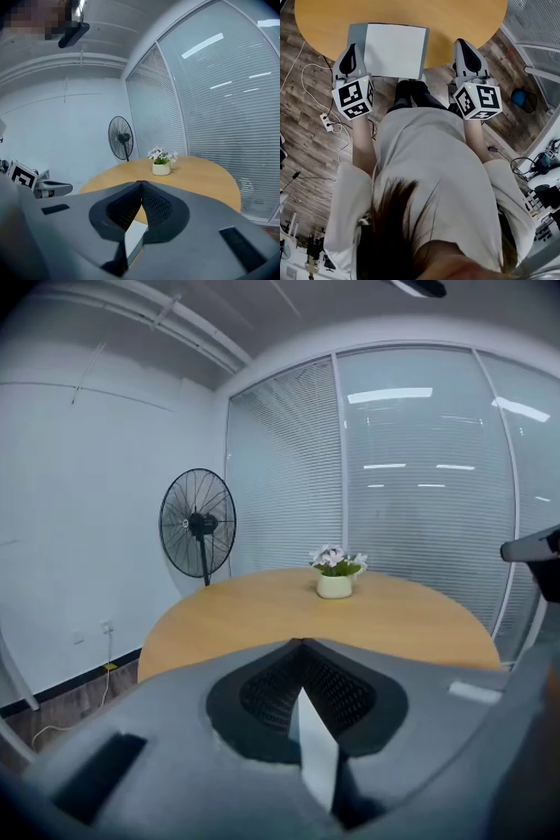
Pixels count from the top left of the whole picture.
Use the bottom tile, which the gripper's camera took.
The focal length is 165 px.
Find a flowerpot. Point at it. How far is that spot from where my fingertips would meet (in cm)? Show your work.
Where the fingertips would meet: pixel (312, 634), depth: about 11.0 cm
Flowerpot: pixel (334, 588), depth: about 54.7 cm
Forward = object depth - fingertip depth = 54.7 - 11.0 = 43.7 cm
Right of the fingertips: about 10.2 cm
Down from the fingertips: about 5.0 cm
Total distance = sqrt(forward^2 + right^2 + down^2) = sqrt(43.7^2 + 10.2^2 + 5.0^2) = 45.2 cm
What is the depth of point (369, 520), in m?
0.950
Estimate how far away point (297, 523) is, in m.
1.150
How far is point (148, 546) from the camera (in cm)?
101.2
